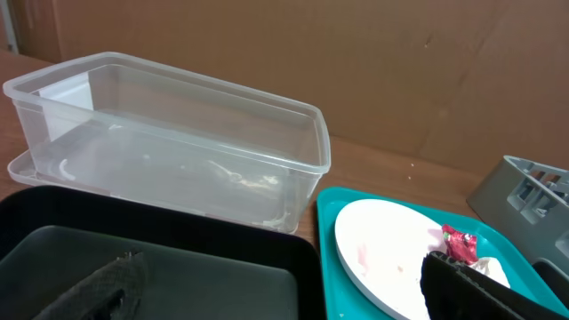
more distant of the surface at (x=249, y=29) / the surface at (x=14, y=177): surface at (x=249, y=29)
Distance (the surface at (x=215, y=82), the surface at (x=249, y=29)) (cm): 17
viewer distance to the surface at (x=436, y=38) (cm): 52
